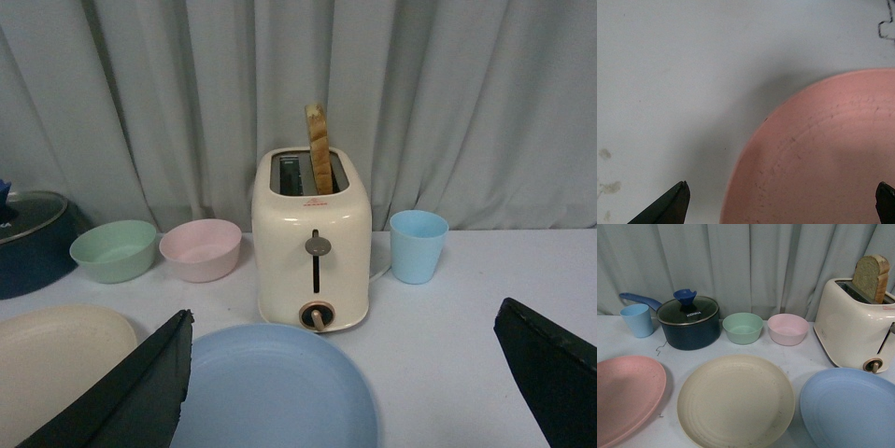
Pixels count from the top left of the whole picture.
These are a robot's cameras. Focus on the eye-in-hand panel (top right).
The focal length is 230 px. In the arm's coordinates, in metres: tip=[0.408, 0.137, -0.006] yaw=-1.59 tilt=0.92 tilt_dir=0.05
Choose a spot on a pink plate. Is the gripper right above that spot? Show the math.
Pink plate: pixel (843, 178)
Going straight down, the gripper lands at: (775, 201)
Error right in the image ≈ 0.050 m
Error up in the image ≈ 0.016 m
Image right, in the arm's axes = (cos(yaw), sin(yaw)) = (cos(-1.59), sin(-1.59)) = (-0.019, -1.000)
Image up, in the arm's axes = (-sin(yaw), cos(yaw)) = (1.000, -0.019)
Move = error right × image right + error up × image up = 0.050 × (-0.019, -1.000) + 0.016 × (1.000, -0.019) = (0.015, -0.050) m
Goal = tip + move = (0.408, 0.137) + (0.015, -0.050) = (0.423, 0.087) m
Length of the move = √(0.015² + (-0.050)²) = 0.052 m
Lined up (within 0.02 m)? 0.052 ≥ 0.02, so no
